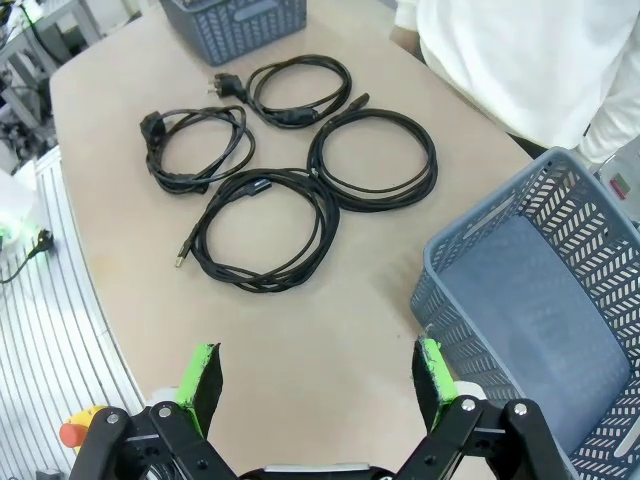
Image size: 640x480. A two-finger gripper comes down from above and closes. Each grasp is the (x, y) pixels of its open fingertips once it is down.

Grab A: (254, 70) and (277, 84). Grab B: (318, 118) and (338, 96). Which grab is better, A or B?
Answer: A

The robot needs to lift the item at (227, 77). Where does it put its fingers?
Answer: [[243, 76], [274, 91]]

